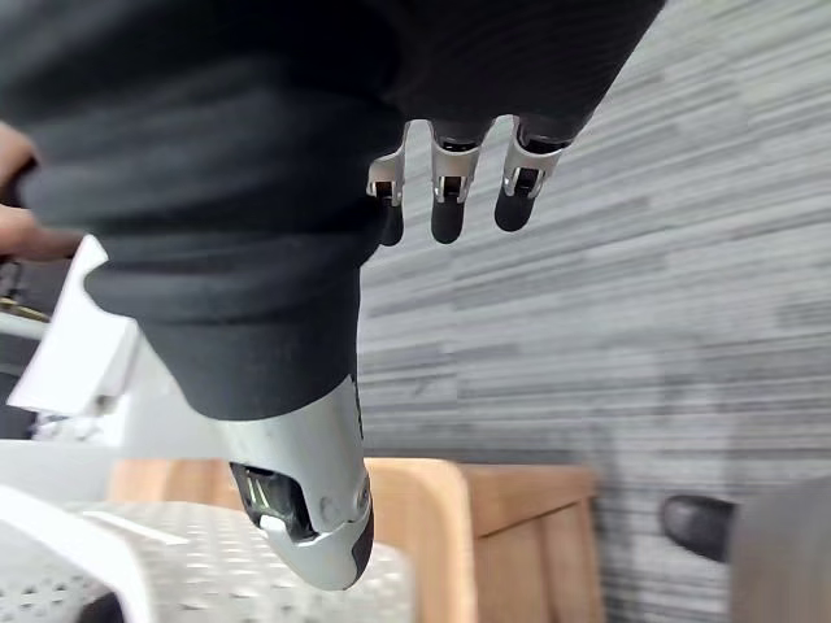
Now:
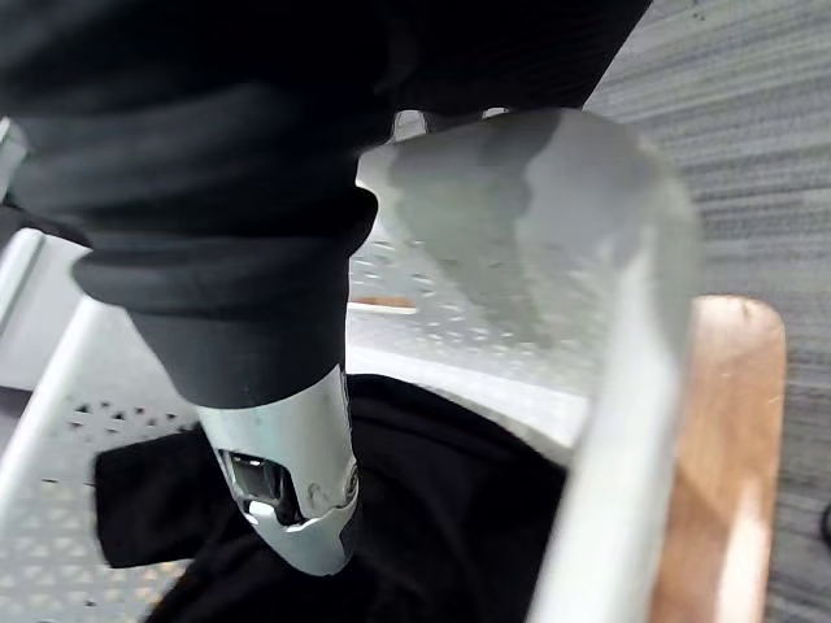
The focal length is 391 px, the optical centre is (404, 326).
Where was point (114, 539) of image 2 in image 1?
out of view
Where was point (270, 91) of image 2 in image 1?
on the gripper
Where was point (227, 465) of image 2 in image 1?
on the gripper
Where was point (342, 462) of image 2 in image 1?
on the gripper
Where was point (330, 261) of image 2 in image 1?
on the gripper
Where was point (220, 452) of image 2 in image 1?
on the gripper
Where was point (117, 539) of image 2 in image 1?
out of view
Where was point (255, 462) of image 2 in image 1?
on the gripper
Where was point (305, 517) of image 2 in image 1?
on the gripper
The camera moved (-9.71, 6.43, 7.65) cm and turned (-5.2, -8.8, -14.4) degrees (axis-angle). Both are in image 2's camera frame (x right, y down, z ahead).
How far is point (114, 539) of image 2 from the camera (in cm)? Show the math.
In image 1: out of view, so can't triangulate
Depth ≈ 18.7 cm
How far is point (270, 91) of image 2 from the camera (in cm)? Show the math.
In image 1: it moves with the camera, so can't triangulate
Depth ≈ 4.7 cm
